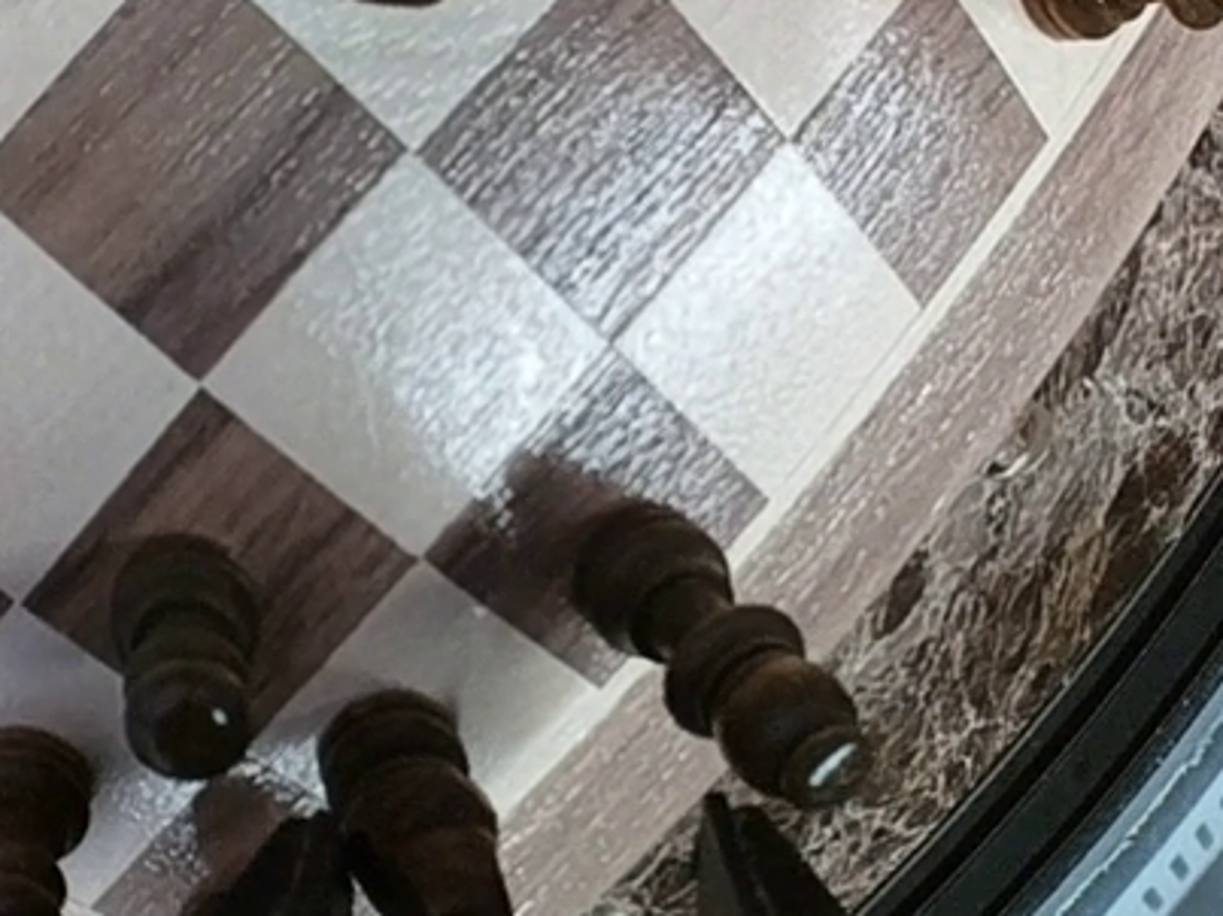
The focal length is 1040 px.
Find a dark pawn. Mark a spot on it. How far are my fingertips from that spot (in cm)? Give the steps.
Where the fingertips would meet: at (523, 859), depth ~ 9.2 cm
Dark pawn: at (650, 583), depth ~ 10.4 cm
Ahead = object depth - fingertip depth = 10.4 - 9.2 = 1.2 cm
Right of the fingertips ~ 1.3 cm
Down from the fingertips ~ -2.6 cm
Total distance = sqrt(ahead**2 + right**2 + down**2) = sqrt(1.2**2 + 1.3**2 + (-2.6)**2) = 3.1 cm
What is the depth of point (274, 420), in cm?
10.1
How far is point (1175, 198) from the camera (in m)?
0.17
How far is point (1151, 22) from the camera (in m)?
0.13
